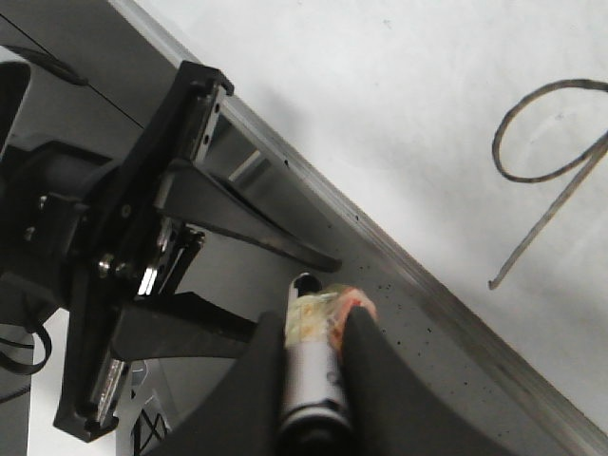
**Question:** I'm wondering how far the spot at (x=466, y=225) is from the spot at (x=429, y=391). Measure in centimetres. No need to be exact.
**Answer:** Best guess: 15 centimetres.

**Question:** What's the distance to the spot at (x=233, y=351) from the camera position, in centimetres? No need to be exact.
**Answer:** Maybe 18 centimetres.

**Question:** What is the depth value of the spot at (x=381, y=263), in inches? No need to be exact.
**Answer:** It's about 10 inches away.

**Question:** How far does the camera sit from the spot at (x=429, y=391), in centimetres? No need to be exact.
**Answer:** Maybe 7 centimetres.

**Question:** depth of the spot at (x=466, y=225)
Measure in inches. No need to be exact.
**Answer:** The spot at (x=466, y=225) sits about 8 inches away.

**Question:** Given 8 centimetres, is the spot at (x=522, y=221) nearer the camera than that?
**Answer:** No

